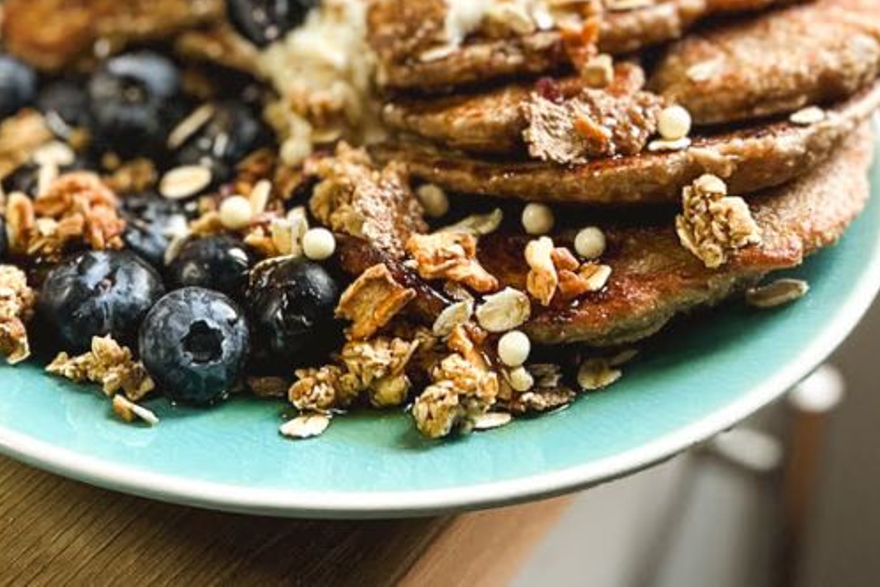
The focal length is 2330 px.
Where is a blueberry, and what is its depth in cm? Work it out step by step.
Position in the image: (98, 297)
Edge pixels: (39, 320), (156, 274)
Span in the image = sqrt((156 - 39)^2 + (320 - 274)^2) = 126 px
True span: about 2.0 cm
Distance from the camera = focal length * true span / span in the image = 2330 * 2.0 / 126 = 37.0 cm
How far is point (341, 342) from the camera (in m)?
0.369
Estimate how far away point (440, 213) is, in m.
0.380
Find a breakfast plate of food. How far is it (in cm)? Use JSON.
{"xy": [366, 163], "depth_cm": 38.5}
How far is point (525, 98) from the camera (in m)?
0.376
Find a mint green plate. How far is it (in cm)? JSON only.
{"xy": [242, 430], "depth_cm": 35.2}
